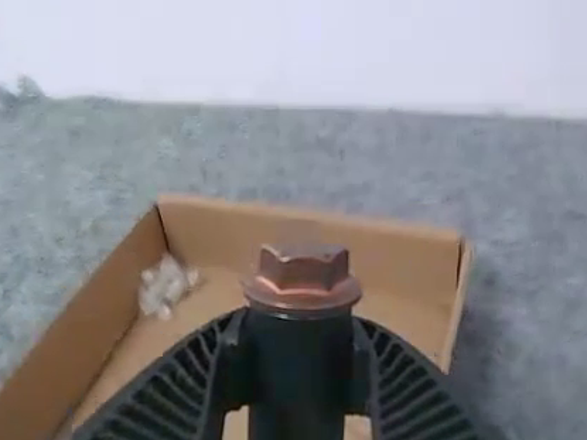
What's the depth to the spot at pixel [258, 65] (mm)? Roughly is fine. Format: JSON
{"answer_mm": 438}
Tell me the distance between the camera and the spot at pixel [173, 17]. Use mm. Roughly is fine. Format: JSON
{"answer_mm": 426}
How much depth separates the spot at pixel [388, 317] from the spot at pixel [368, 109] (mm)? Roughly is fine. Format: JSON
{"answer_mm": 131}
Which is the more distant of the spot at pixel [173, 187] and the spot at pixel [154, 95]? Format: JSON
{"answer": "spot at pixel [154, 95]"}
